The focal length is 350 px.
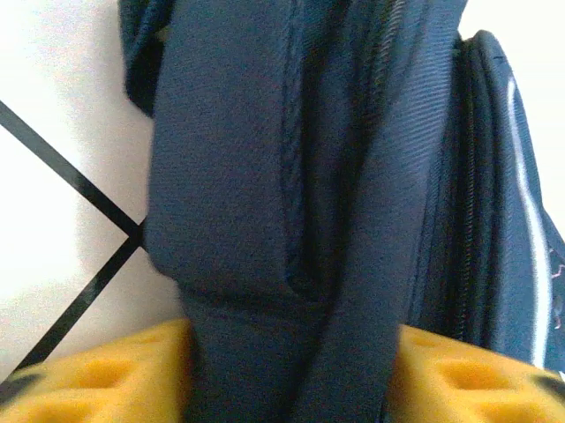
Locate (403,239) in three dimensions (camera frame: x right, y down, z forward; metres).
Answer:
(0.025, 0.005, 0.072)

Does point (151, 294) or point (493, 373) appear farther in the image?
point (151, 294)

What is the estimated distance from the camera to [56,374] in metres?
0.07

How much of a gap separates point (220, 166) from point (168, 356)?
0.148 feet

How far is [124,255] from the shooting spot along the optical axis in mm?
94

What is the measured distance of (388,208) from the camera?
0.236 feet

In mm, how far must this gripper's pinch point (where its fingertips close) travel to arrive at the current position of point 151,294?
40

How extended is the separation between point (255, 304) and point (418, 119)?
0.176 ft

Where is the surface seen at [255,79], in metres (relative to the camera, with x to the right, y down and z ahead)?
(-0.005, -0.027, 0.070)

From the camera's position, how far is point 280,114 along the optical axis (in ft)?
0.23

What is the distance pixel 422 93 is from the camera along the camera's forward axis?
7.4 centimetres

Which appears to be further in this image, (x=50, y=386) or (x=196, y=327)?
(x=196, y=327)

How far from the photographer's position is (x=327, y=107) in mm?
80

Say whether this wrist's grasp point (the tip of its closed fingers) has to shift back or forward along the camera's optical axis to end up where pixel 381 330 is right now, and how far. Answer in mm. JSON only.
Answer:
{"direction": "back", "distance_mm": 21}

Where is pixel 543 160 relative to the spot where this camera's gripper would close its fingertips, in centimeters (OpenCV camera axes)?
(27.4, -9.0, 26.8)

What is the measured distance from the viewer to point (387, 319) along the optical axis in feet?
0.24

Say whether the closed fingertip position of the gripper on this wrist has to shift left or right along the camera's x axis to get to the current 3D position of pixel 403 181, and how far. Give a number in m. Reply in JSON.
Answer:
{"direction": "right", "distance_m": 0.024}

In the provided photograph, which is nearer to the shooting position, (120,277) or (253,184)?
(253,184)

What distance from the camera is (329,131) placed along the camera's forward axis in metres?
0.08

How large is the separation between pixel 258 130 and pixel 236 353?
0.05m

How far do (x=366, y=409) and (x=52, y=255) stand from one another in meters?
0.08

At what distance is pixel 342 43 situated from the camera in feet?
0.26

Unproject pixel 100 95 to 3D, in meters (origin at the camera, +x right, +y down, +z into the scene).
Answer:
(-0.048, -0.031, 0.092)

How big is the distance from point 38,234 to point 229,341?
0.05 m

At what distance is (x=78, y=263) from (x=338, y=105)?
0.07m
